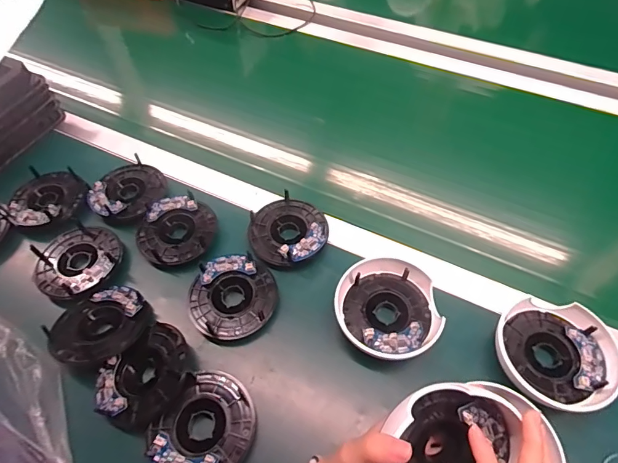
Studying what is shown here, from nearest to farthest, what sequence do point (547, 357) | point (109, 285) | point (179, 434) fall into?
point (179, 434)
point (547, 357)
point (109, 285)

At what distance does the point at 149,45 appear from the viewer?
116.3 cm

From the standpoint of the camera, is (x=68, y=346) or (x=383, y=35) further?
(x=383, y=35)

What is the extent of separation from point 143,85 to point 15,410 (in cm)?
111.5

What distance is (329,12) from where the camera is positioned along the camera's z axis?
0.894m

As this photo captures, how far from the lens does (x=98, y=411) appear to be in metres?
0.388

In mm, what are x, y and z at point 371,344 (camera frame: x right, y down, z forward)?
(66, 119, 423)

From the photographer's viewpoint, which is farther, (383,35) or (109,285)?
(383,35)

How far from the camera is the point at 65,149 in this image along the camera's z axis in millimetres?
672

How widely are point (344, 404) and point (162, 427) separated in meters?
0.183

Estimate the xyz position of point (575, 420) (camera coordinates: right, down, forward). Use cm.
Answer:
(26.2, 18.6, 39.4)

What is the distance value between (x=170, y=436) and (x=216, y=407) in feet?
0.160

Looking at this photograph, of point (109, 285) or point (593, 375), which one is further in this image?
point (109, 285)

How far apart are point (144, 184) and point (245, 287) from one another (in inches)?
9.16

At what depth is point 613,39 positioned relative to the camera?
1.549 meters

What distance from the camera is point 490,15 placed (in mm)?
1466

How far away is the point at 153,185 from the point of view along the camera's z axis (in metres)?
0.577

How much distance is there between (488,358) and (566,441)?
0.099m

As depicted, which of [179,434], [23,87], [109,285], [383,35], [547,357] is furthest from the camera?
[383,35]

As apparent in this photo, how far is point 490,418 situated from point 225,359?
27.0 centimetres

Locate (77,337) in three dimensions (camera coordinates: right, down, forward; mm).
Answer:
(-254, 116, 440)

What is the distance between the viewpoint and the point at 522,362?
42.0 cm

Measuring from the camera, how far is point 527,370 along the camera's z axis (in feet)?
1.362
